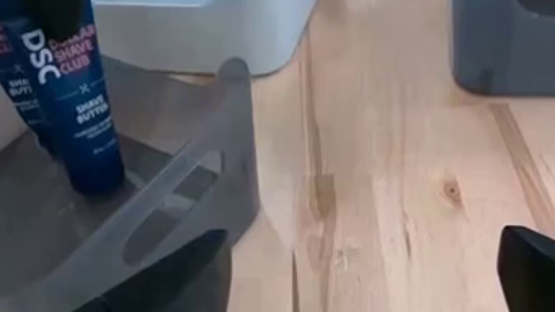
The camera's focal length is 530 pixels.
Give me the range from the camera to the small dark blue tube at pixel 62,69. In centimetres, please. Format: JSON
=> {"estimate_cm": 24.4}
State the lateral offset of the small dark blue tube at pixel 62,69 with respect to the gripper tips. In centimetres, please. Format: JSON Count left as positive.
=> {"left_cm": 13.2}
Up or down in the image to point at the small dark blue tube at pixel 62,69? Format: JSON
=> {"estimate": "up"}
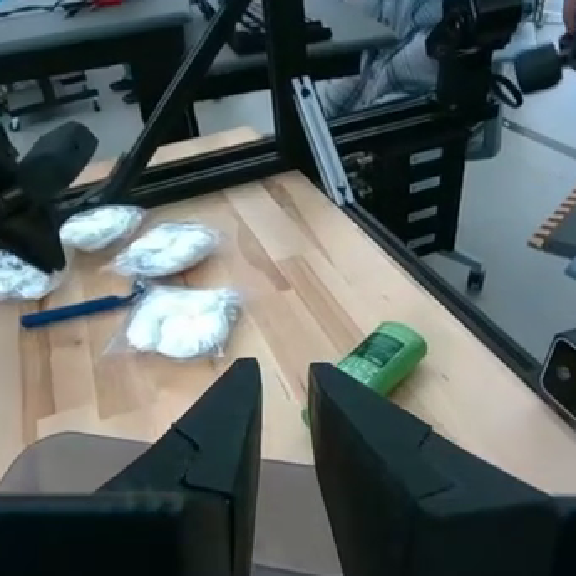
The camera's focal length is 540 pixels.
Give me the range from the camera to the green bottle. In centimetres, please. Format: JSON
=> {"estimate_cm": 35.2}
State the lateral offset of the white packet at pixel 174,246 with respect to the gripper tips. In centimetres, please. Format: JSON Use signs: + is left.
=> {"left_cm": 6.7}
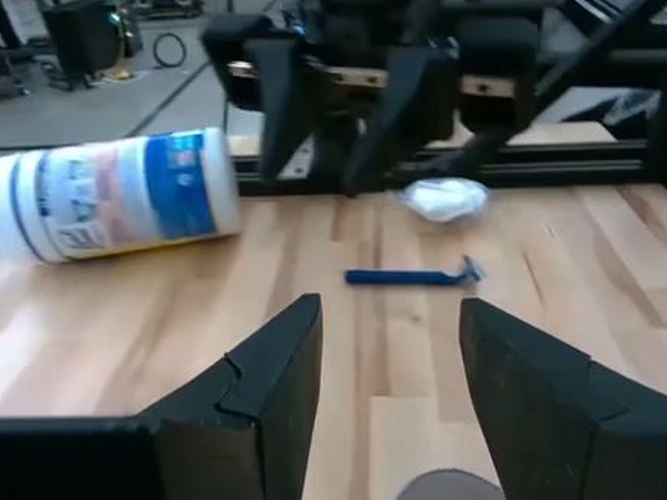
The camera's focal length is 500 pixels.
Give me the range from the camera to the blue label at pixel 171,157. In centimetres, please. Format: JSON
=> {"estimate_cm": 43.9}
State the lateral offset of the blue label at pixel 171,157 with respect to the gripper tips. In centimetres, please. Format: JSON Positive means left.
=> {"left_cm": 16.8}
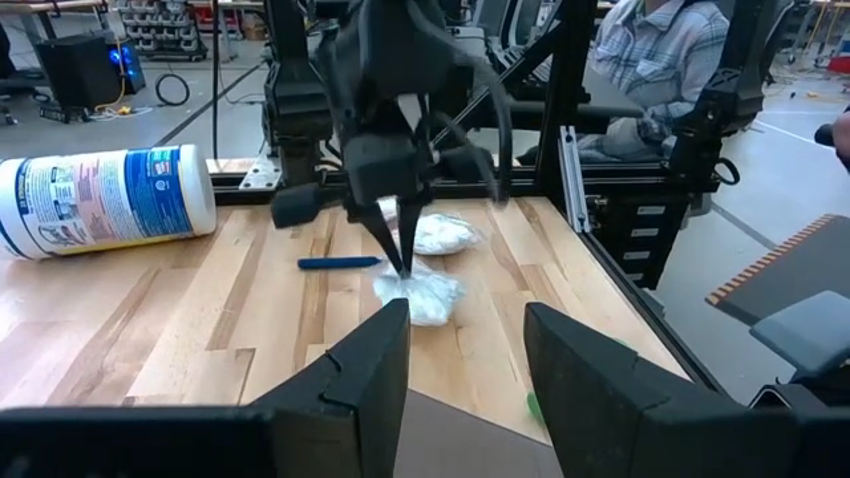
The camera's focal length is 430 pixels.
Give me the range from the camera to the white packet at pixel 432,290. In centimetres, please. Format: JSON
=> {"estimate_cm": 40.1}
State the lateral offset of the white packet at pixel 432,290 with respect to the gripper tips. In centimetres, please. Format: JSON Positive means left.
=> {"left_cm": 0.8}
